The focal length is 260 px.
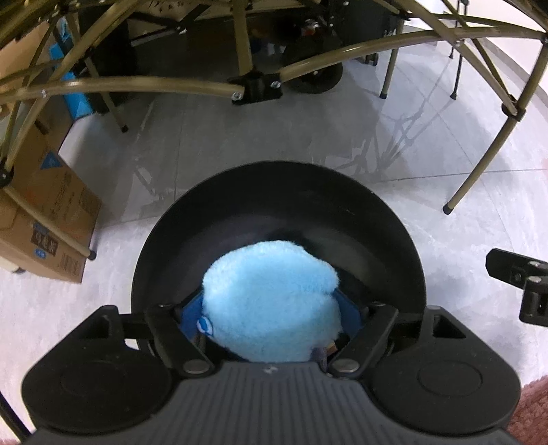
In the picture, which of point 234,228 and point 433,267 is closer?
point 234,228

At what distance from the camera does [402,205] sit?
1.677ft

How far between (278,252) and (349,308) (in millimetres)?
51

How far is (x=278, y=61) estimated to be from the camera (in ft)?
2.626

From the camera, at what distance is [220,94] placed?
0.680ft

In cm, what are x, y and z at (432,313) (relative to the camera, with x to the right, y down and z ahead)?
(6.3, 3.3, 8.3)

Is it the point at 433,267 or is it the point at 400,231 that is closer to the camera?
the point at 400,231

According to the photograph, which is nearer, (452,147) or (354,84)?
(452,147)

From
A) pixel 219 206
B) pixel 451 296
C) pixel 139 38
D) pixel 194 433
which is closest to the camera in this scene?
pixel 194 433

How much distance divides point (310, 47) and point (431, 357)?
73.0 centimetres

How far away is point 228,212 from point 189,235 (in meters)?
0.043

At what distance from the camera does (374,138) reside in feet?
1.982

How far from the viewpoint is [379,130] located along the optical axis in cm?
61.7

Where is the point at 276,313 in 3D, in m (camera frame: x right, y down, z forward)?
(0.002, 0.041, 0.119)

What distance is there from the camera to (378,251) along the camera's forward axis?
0.215m

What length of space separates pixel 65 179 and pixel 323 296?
1.859ft

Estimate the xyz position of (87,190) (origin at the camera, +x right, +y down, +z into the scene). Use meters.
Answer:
(-0.443, -0.093, 0.492)

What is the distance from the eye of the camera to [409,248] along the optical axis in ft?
0.580

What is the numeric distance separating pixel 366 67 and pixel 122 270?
101.9 centimetres

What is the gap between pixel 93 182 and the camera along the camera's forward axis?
1.934 feet

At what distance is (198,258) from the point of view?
9.09 inches

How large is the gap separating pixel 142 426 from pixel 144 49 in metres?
1.451

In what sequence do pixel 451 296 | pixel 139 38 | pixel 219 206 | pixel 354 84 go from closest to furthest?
pixel 219 206, pixel 451 296, pixel 139 38, pixel 354 84
